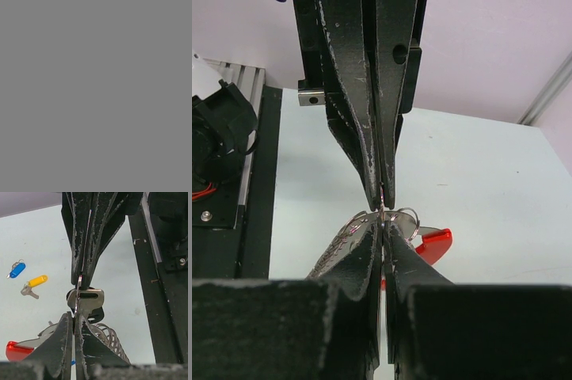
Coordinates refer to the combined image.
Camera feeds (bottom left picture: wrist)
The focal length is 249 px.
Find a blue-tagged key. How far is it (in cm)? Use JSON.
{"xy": [18, 270], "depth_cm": 61.8}
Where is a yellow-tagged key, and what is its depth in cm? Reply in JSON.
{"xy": [35, 283], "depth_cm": 57.5}
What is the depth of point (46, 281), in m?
0.575
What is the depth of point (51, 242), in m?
0.657
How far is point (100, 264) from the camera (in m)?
0.566
